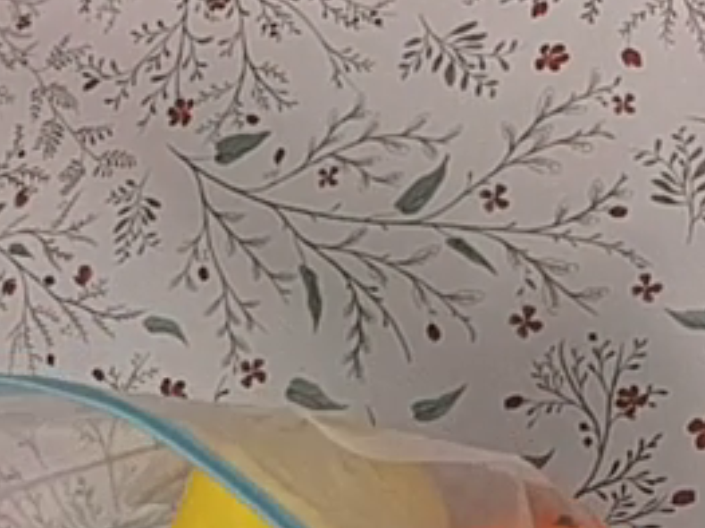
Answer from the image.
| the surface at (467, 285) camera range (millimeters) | 409 |
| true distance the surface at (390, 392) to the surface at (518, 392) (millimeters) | 59 |
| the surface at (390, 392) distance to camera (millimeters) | 405 |
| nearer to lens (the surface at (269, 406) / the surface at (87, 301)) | surface at (269, 406) |
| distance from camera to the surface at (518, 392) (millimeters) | 383 |
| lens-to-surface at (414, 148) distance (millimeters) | 444 |
